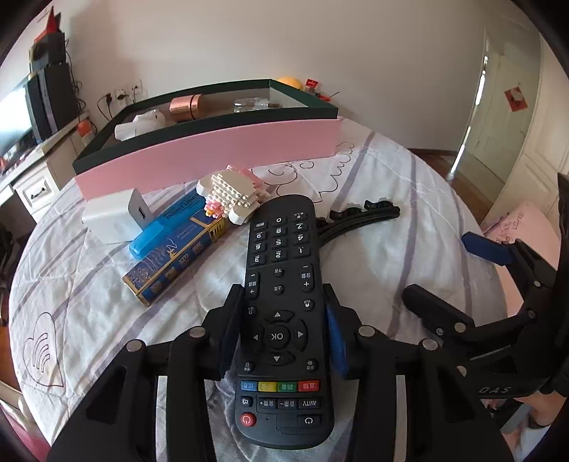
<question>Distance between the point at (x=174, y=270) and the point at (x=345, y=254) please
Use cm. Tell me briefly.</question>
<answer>Straight line: 10.9 cm.</answer>
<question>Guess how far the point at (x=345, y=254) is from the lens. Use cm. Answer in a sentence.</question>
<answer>It's about 13.8 cm away.</answer>
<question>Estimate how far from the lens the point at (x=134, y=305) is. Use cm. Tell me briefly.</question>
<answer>Looks like 10.7 cm.</answer>
